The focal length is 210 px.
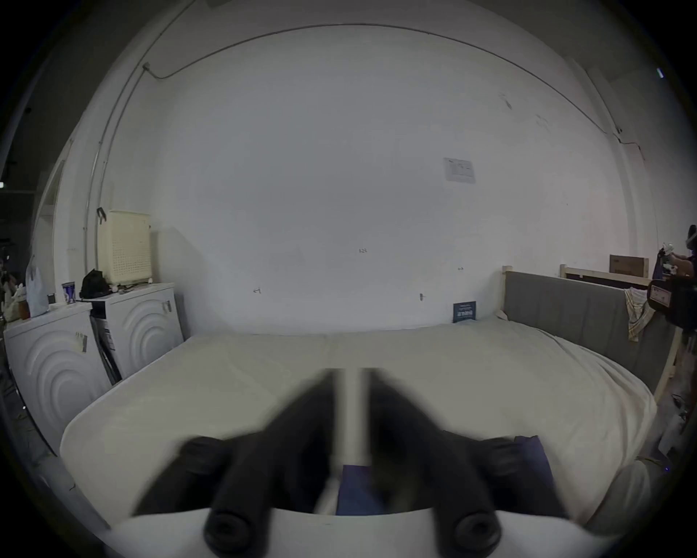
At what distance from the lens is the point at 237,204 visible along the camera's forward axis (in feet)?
3.627

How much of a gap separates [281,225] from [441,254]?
96.0 centimetres

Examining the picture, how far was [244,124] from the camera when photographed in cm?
103.0

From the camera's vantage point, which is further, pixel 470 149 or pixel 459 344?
pixel 470 149

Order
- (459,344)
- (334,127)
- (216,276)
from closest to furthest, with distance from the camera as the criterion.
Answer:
(459,344), (334,127), (216,276)

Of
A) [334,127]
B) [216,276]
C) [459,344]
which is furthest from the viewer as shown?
[216,276]

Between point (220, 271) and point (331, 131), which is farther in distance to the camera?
point (220, 271)

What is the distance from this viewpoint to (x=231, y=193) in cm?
109.5

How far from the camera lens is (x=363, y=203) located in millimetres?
1122

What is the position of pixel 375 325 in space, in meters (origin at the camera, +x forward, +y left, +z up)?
(1.195, -0.159, -0.269)

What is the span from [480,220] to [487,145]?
62.1cm

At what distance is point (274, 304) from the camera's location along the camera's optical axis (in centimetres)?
117.3

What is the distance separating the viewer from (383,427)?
6.7cm

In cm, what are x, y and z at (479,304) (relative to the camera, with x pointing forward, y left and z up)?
(119.9, -87.1, -16.8)

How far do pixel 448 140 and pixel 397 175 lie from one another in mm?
495

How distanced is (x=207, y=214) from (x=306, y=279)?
808mm

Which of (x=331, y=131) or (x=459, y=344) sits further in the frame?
(x=331, y=131)

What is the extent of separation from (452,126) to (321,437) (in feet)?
5.462

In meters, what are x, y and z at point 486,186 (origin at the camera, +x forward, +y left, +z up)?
(1.115, -0.941, 0.638)

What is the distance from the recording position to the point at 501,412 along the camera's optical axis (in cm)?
39.2

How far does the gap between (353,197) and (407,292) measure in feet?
2.060

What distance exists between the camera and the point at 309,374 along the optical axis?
2.318 feet

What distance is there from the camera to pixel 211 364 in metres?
0.719
